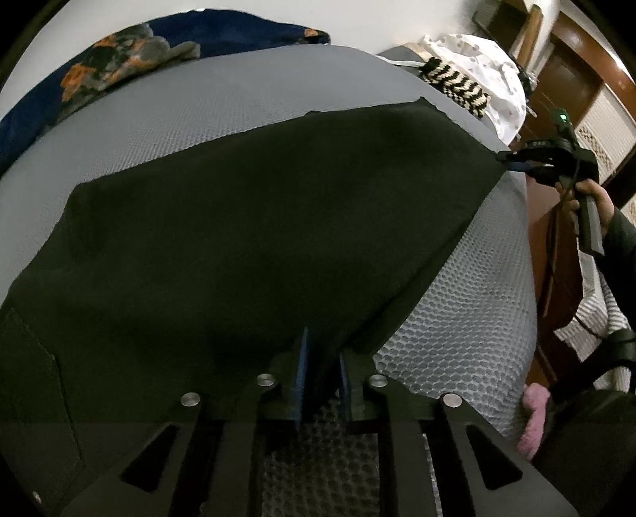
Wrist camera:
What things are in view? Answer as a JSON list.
["dark folded garment", "grey padded surface", "blue patterned fabric", "white cloth", "black and cream patterned item", "gripper jaws", "hand holding a black handheld device", "pink fuzzy item"]

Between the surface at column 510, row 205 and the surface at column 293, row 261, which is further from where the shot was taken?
the surface at column 510, row 205

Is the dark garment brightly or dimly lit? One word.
Dimly

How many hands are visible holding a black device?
There is one hand holding a black device.

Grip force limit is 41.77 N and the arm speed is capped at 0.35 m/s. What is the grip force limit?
41.77 N

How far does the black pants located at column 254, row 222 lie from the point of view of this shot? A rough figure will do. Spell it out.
one hundred forty-seven millimetres

